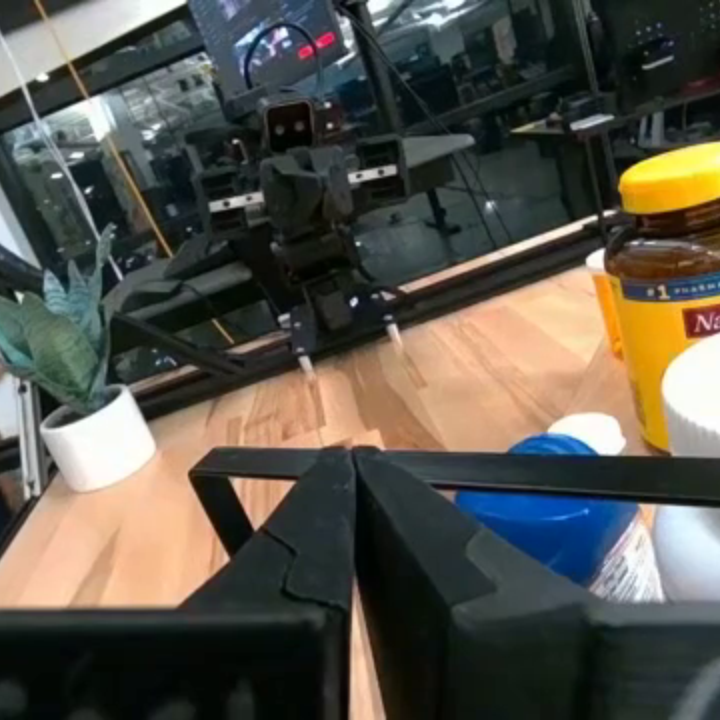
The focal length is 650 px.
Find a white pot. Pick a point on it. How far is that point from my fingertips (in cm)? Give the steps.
Where the fingertips would meet: at (358, 472), depth ≈ 10.9 cm
White pot: at (99, 447), depth ≈ 62.5 cm
Forward = object depth - fingertip depth = 62.5 - 10.9 = 51.6 cm
Right of the fingertips ≈ -20.1 cm
Down from the fingertips ≈ 6.4 cm
Distance = √(forward² + right² + down²) = √(51.6² + (-20.1)² + 6.4²) = 55.7 cm
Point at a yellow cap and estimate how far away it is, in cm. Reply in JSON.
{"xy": [699, 173], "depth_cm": 24.8}
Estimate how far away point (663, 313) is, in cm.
26.4
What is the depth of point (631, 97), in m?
2.106
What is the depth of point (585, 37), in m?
3.281
